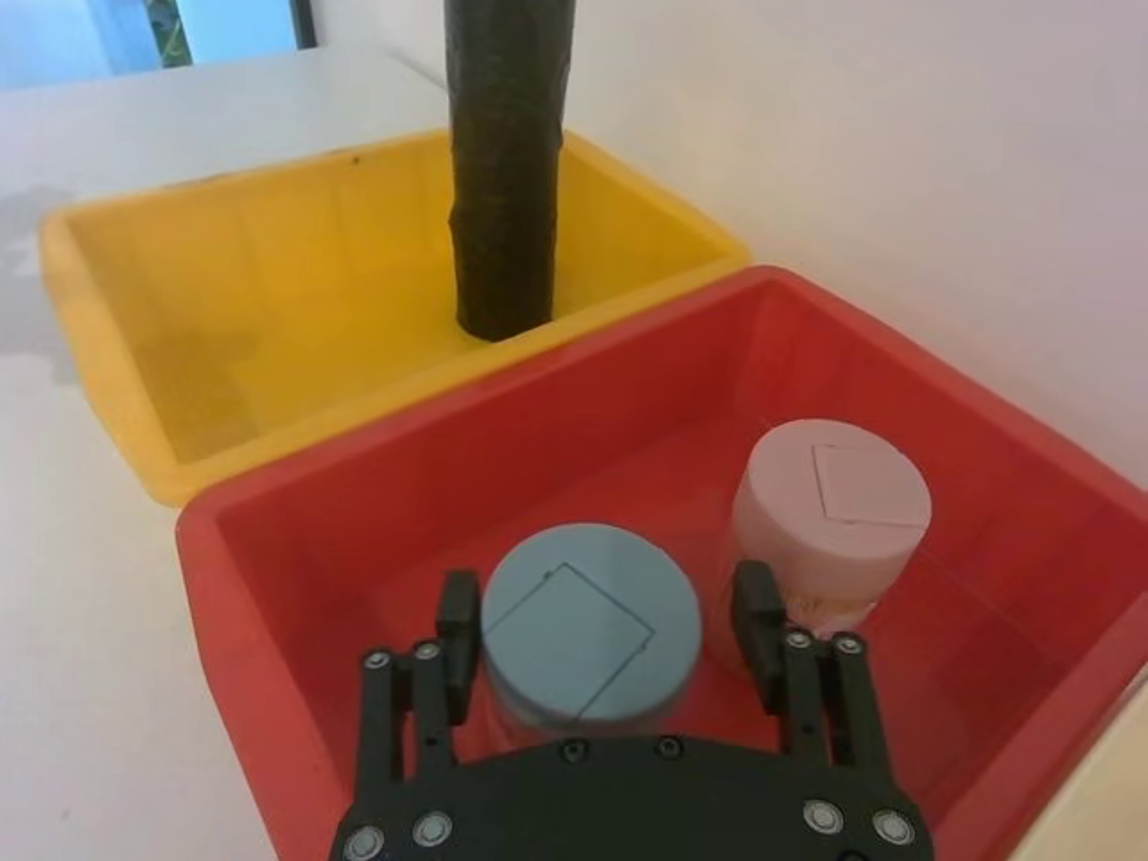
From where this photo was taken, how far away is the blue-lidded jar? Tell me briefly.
Depth: 0.15 m.
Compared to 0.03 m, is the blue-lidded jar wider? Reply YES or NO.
YES.
